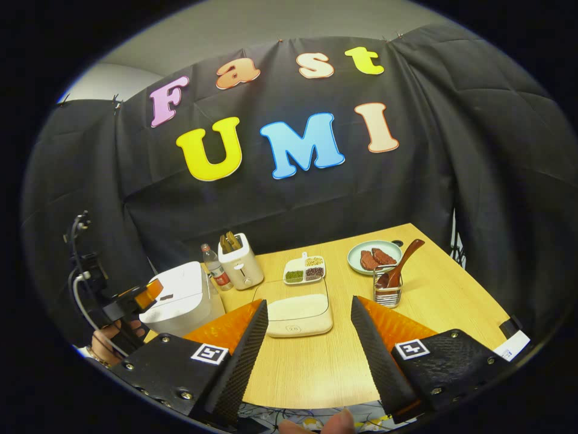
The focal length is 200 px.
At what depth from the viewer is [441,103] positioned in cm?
57.1

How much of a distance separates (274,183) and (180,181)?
487 millimetres

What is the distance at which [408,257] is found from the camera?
404 millimetres

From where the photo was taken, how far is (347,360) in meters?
0.30

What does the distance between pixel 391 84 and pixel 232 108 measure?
841 mm

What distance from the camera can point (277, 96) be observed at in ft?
2.44

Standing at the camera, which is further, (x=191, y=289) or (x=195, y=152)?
(x=195, y=152)

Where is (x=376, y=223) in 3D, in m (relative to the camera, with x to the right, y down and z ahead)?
(0.455, 0.040, 0.942)

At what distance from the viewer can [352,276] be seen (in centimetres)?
60.1

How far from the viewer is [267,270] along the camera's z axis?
0.78m

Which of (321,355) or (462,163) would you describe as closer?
(321,355)

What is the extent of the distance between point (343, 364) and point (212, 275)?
1.872ft

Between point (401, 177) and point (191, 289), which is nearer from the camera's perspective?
point (191, 289)

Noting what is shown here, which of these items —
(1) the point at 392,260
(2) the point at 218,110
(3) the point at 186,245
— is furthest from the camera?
(3) the point at 186,245

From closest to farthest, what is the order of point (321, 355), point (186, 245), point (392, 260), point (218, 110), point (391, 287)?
point (321, 355) < point (391, 287) < point (392, 260) < point (218, 110) < point (186, 245)

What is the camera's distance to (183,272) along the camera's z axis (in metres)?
0.58

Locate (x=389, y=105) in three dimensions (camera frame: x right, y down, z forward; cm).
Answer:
(50.1, -66.4, 73.7)

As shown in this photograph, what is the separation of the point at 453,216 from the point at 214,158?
127.9 centimetres

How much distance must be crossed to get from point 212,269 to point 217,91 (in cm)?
92.4

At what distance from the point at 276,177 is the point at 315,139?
10.71 inches

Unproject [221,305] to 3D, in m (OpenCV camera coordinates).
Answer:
(-0.229, 0.327, 0.552)

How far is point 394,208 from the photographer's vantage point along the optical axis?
90.1 centimetres

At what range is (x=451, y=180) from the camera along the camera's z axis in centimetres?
70.3
